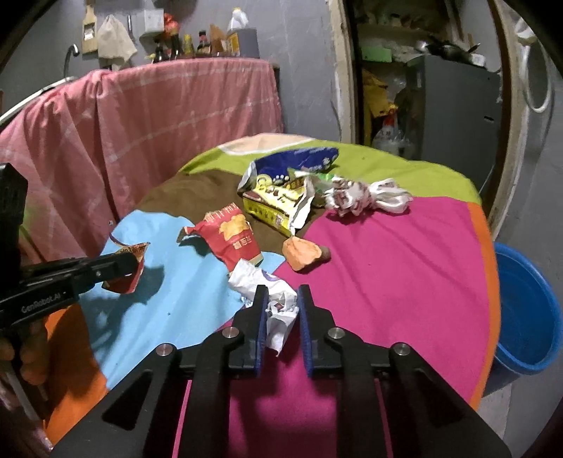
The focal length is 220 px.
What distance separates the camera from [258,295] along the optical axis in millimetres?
109

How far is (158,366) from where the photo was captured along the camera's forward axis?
5.5 centimetres

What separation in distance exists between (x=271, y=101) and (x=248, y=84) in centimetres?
13.1

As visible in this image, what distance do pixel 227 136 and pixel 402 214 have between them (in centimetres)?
43.4

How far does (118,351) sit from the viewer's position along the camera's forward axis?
11.2cm

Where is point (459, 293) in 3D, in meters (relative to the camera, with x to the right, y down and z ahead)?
(0.134, 0.044, 0.115)

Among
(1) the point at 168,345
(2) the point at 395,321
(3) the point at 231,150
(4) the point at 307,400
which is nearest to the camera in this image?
(1) the point at 168,345

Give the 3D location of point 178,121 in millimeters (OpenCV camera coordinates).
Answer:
(-197, -222, 350)

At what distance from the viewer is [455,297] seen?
11.4 centimetres

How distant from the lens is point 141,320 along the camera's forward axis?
0.136 m

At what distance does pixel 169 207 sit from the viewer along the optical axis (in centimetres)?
25.4

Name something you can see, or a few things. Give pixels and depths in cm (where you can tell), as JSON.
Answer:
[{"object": "bench", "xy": [405, 268], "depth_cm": 14.2}, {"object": "blue tub", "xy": [528, 317]}]

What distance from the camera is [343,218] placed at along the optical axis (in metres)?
0.198

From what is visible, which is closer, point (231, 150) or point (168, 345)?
point (168, 345)

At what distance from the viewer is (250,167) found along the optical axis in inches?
9.67

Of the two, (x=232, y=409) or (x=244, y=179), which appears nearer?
(x=232, y=409)

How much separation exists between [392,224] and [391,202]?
0.025 metres

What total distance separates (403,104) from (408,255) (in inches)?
62.54
